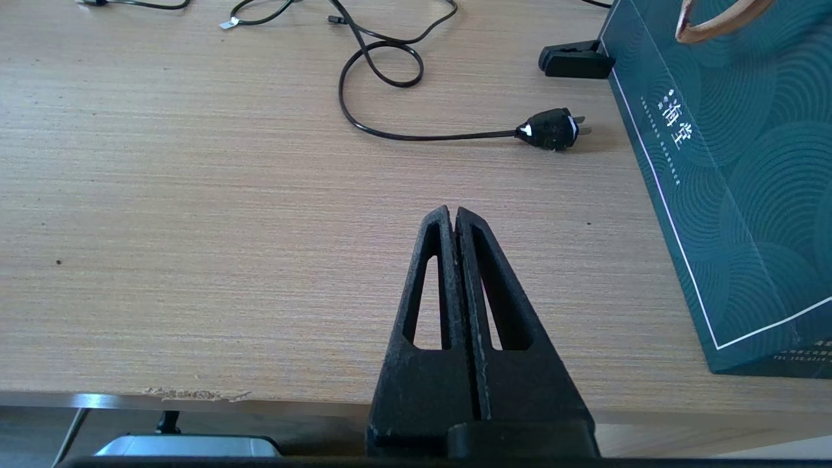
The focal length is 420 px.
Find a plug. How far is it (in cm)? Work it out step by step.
Pixel: (550, 130)
Edge pixels: (546, 111), (558, 150)
Apparent span = √((558 - 546)² + (150 - 111)²) = 41 px
Real span ≈ 3.3 cm
Distance = focal length · real span / apparent span = 420 · 3.3 / 41 = 33.8 cm
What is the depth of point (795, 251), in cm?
21.2
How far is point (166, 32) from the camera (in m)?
0.401
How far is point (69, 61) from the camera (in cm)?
38.0
